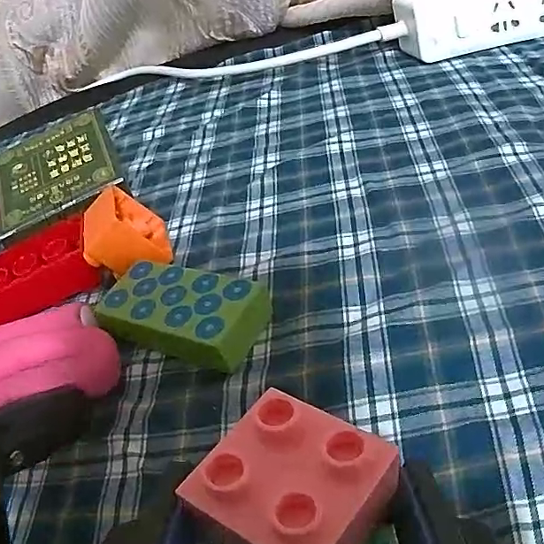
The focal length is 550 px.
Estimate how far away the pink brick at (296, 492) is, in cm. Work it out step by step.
Physical size ~ 3.5 cm
Edges: (220, 441), (366, 539)
Apparent size = sqrt((366 - 220)**2 + (539 - 441)**2) = 176 px
Depth = focal length * physical size / apparent size = 550 * 3.5 / 176 = 10.9 cm
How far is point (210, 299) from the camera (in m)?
0.179
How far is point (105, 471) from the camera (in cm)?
15.9
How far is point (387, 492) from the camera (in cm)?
10.6
